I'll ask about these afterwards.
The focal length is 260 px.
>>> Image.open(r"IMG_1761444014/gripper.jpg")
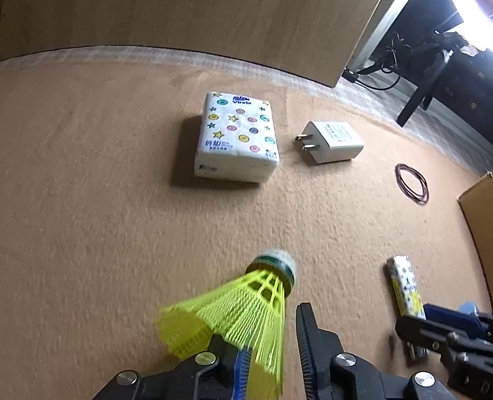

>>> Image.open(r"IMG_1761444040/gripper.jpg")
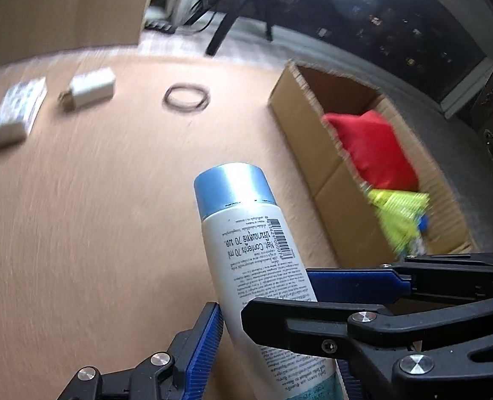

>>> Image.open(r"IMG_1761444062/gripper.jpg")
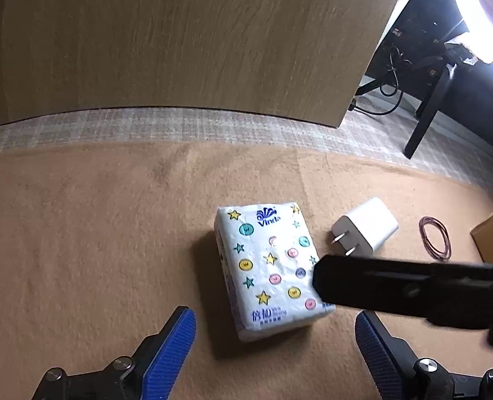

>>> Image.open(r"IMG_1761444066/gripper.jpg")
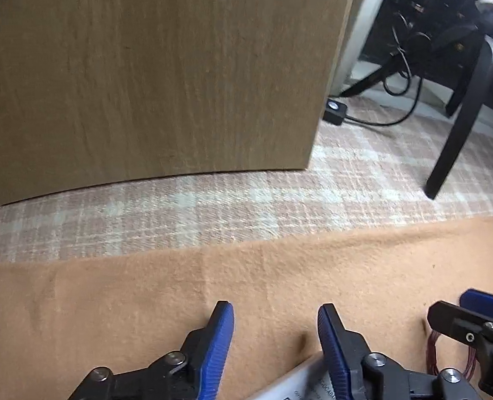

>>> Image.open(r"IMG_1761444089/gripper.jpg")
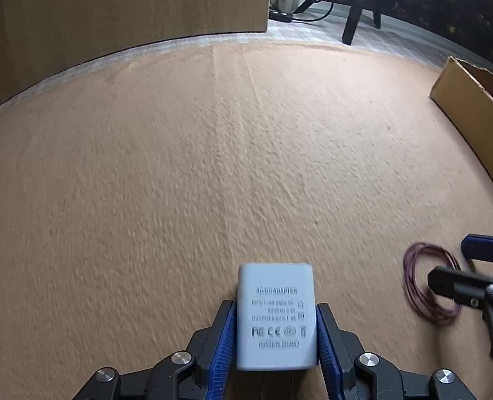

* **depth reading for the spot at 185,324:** 11.8 cm.
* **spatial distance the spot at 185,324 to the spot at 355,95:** 23.9 cm.
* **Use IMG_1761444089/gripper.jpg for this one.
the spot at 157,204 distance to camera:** 15.5 cm.
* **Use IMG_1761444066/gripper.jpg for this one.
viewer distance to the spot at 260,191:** 16.9 cm.
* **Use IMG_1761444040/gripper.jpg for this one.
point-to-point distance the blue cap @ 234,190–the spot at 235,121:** 17.3 cm.
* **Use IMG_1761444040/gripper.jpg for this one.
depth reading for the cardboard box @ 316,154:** 22.8 cm.
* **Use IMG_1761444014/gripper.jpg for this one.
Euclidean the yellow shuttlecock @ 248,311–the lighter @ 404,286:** 12.9 cm.
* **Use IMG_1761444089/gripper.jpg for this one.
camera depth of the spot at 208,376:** 6.6 cm.
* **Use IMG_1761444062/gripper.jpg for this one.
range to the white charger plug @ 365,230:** 17.1 cm.
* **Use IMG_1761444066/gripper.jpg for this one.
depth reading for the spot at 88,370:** 9.9 cm.
